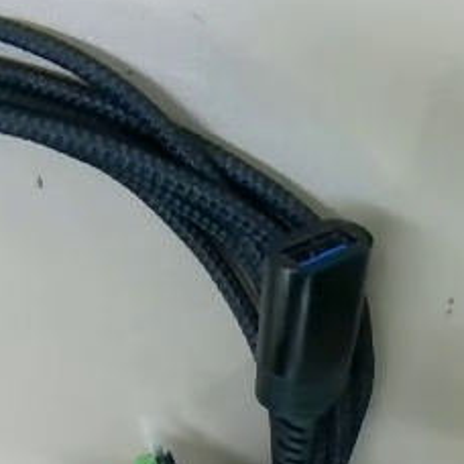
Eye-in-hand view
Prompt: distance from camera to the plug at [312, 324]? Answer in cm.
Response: 11.9 cm

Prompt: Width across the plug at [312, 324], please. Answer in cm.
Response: 1.7 cm

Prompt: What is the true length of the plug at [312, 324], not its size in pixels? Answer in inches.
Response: 1.5 in

